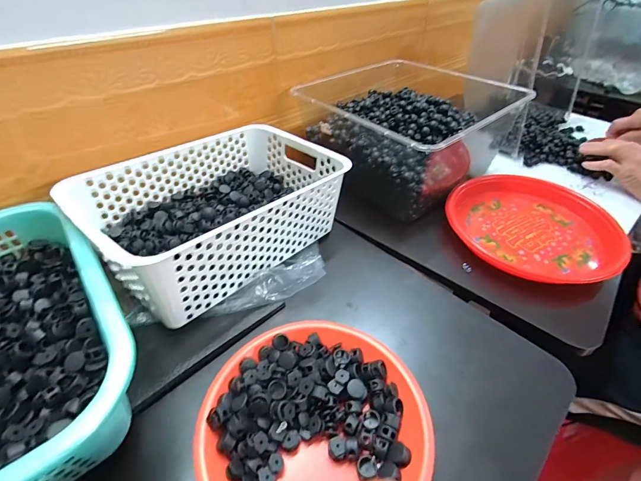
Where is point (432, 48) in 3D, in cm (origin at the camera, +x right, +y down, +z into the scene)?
(27.4, -47.0, 83.0)

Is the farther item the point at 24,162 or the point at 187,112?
the point at 187,112

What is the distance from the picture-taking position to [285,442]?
29.0cm

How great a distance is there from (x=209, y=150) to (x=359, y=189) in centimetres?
24.4

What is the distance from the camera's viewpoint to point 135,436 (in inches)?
14.40

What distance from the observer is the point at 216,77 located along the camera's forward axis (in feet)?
1.603

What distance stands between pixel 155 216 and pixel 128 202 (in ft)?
0.135

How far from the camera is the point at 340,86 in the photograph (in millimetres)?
674

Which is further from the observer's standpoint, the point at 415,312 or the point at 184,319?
the point at 415,312

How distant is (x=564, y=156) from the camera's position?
660mm

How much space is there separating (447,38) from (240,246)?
75.2 cm

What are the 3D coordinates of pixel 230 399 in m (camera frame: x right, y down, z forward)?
(-0.081, 0.143, 0.305)

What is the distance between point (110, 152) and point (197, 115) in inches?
5.11

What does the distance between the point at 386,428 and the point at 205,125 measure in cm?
47.2

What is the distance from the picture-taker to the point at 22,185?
39.5 centimetres

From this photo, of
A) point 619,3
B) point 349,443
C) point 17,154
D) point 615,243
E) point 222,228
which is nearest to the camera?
point 349,443

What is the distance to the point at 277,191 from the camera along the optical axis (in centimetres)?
52.9

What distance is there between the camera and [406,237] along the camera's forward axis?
612 millimetres

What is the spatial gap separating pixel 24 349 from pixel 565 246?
2.172 ft

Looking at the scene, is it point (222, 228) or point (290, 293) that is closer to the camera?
point (222, 228)

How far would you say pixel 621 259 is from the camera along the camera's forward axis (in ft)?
1.439

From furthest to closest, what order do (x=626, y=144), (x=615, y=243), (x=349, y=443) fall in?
(x=626, y=144) > (x=615, y=243) > (x=349, y=443)

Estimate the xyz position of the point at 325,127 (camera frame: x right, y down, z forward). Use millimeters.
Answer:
(9, -189, 564)
